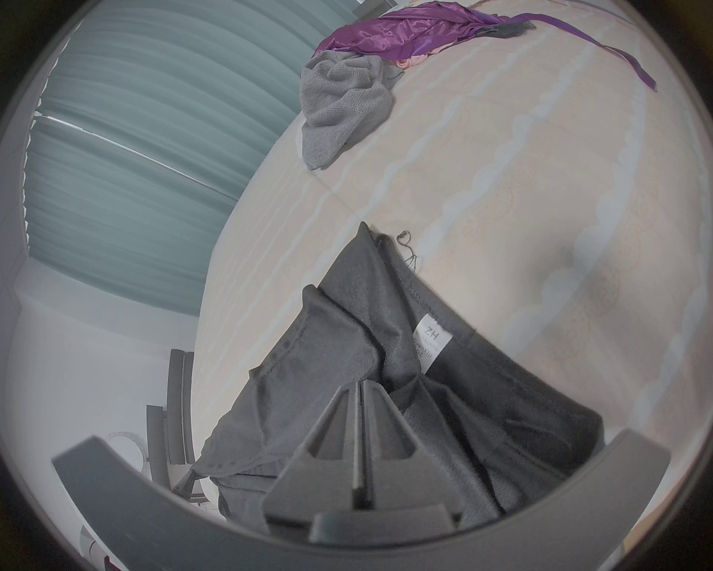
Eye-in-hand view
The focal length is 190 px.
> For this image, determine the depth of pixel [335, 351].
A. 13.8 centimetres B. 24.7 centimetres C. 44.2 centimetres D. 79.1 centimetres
A. 13.8 centimetres
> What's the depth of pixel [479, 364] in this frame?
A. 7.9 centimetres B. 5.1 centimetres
A. 7.9 centimetres
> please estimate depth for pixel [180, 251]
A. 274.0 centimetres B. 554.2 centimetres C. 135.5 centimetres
C. 135.5 centimetres
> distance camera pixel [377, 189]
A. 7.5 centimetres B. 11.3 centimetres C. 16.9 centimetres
C. 16.9 centimetres
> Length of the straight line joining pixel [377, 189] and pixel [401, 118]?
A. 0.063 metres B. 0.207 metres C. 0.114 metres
C. 0.114 metres
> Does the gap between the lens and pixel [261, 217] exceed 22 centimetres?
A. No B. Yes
B. Yes
